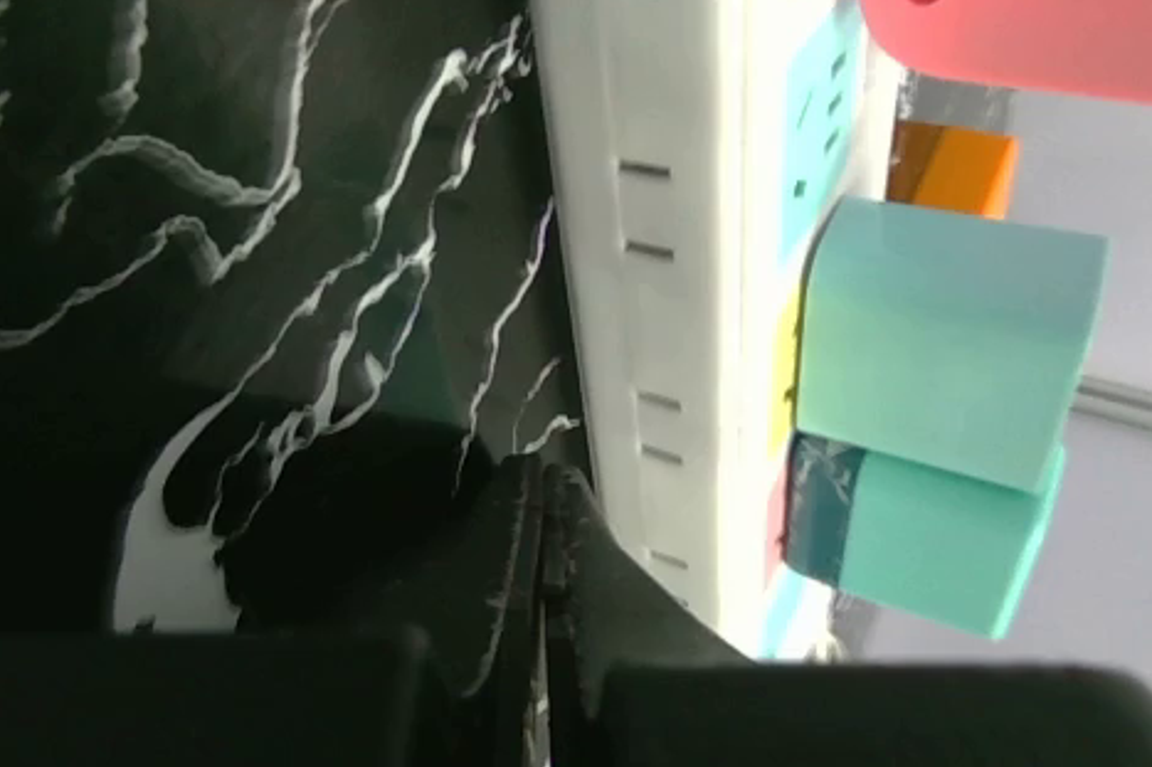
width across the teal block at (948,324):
4.1 centimetres
